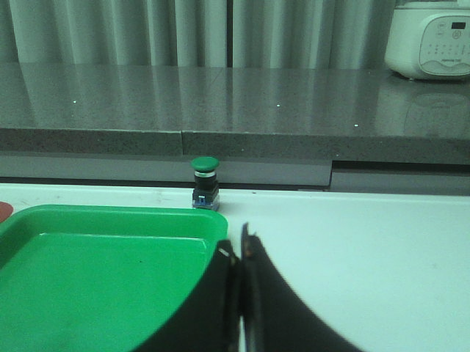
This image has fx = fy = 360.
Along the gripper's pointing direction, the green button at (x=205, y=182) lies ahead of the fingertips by 34.1 centimetres.
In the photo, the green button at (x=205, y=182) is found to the left of the gripper.
